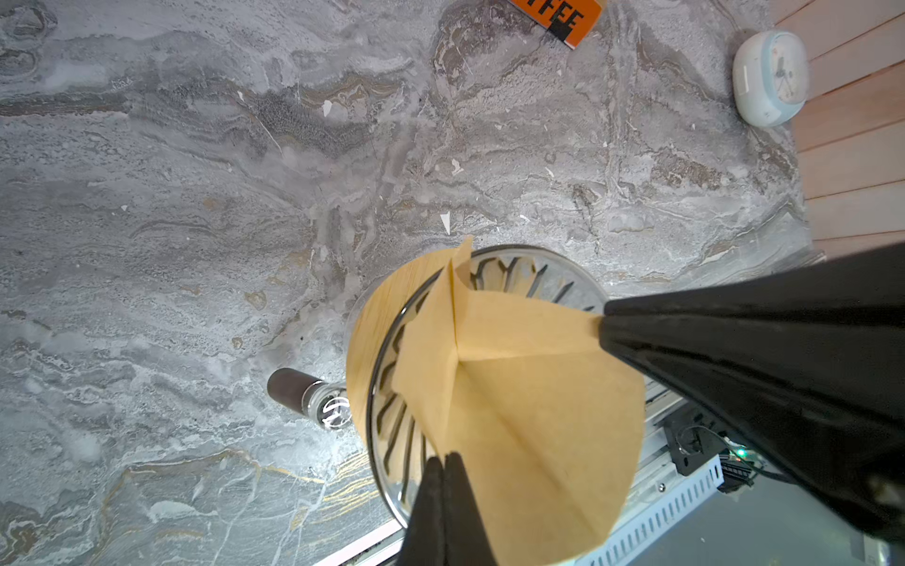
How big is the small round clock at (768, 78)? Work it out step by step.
True span: about 9.4 cm
Edge pixels: (733, 83), (809, 73)
Span in the image = sqrt((809 - 733)^2 + (83 - 73)^2) = 77 px
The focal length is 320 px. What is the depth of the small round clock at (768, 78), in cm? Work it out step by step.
Distance from the camera = focal length * true span / span in the image = 320 * 9.4 / 77 = 39.1 cm
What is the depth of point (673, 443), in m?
0.37
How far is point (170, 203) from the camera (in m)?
0.23
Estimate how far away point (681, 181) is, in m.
0.39
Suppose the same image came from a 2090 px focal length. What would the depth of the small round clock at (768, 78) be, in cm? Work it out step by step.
Distance from the camera = focal length * true span / span in the image = 2090 * 9.4 / 77 = 255.1 cm
